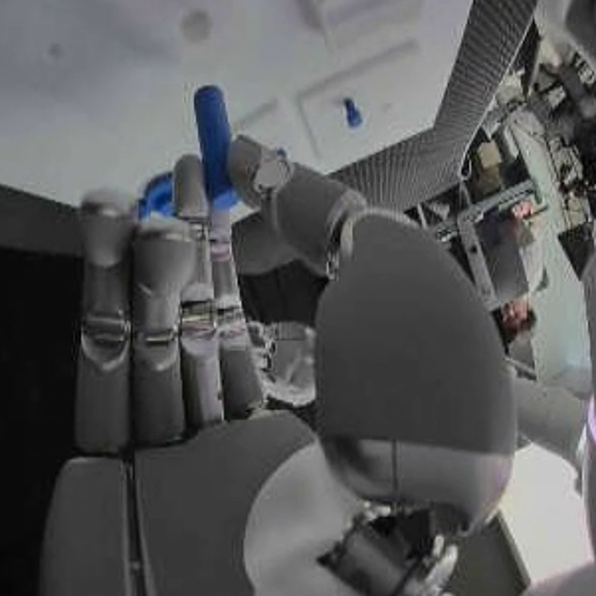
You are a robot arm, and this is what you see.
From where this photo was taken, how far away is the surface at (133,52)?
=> 10.3 centimeters
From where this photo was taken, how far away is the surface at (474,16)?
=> 15.0 centimeters
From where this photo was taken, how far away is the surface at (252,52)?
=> 13.9 centimeters
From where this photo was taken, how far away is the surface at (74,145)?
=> 13.7 centimeters
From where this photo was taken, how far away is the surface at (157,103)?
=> 14.5 centimeters
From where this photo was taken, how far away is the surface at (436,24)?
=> 14.9 centimeters
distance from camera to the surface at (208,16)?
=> 10.6 centimeters
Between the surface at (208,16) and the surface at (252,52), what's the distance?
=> 3.9 centimeters
